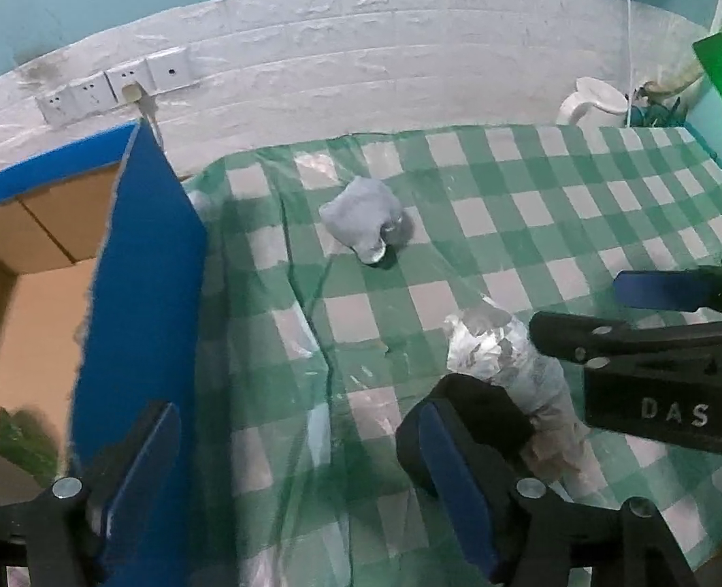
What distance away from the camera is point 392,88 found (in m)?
0.772

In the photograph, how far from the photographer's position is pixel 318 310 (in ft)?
0.882

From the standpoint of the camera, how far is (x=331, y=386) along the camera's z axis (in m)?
0.241

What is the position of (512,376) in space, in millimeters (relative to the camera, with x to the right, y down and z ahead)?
(83, 44, 213)

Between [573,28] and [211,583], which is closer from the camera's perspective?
[211,583]

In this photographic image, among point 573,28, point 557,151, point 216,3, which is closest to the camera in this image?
point 557,151

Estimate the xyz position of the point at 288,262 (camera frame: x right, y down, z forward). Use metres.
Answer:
(-0.049, -0.021, 0.280)

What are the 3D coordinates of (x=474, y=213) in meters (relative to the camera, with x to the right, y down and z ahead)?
(0.094, -0.064, 0.328)

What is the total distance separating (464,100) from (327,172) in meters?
0.641

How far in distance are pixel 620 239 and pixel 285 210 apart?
295 millimetres

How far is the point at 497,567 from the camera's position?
0.201 ft

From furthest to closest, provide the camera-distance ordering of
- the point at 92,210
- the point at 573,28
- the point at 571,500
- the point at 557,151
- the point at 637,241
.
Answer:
the point at 573,28 → the point at 557,151 → the point at 637,241 → the point at 92,210 → the point at 571,500

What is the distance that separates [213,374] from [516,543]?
207 mm

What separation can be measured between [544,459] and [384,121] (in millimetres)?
784

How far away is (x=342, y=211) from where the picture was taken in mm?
262

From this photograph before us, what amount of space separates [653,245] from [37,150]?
106.8cm

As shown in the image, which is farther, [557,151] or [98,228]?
[557,151]

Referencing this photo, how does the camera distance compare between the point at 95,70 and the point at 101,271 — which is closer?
the point at 101,271

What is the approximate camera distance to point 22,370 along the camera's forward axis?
0.787 ft

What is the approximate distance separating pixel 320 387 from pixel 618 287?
17.6 centimetres

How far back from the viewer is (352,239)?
27.2 cm

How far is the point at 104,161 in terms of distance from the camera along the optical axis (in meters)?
0.208

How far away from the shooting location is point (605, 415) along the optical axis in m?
0.101
